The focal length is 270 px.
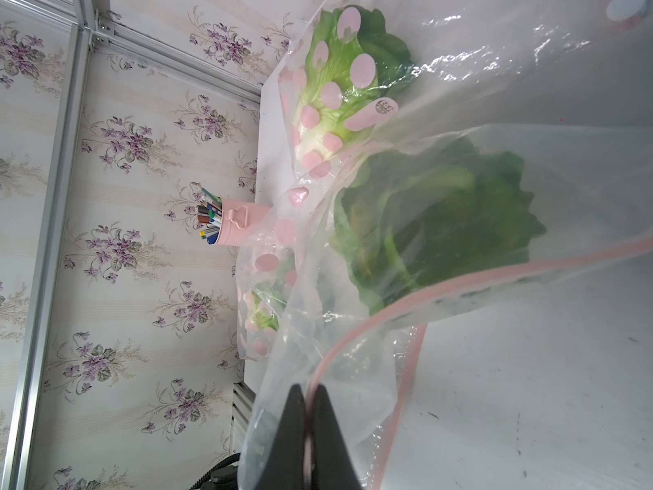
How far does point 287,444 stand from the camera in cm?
6.8

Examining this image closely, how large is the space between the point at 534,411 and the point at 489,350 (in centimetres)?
4.3

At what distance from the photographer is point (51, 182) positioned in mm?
480

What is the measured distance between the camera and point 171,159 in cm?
64.2

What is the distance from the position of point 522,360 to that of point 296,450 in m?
0.212

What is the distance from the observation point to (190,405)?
0.625 m

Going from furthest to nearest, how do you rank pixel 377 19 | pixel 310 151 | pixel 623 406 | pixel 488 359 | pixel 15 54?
1. pixel 15 54
2. pixel 310 151
3. pixel 377 19
4. pixel 488 359
5. pixel 623 406

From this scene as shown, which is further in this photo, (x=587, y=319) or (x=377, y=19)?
(x=377, y=19)

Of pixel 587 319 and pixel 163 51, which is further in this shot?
pixel 163 51

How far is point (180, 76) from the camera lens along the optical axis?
660 millimetres

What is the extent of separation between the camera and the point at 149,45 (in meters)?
0.595

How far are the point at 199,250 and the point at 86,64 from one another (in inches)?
16.90

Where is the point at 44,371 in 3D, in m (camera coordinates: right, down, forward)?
(-0.526, 0.220, 0.472)

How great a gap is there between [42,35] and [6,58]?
8.0cm

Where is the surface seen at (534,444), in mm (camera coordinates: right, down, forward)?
(144, 129, 203)

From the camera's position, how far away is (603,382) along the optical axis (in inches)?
7.10

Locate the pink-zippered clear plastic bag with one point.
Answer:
(590, 178)

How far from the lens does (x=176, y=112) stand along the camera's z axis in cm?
65.4

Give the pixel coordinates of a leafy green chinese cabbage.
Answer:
(441, 221)
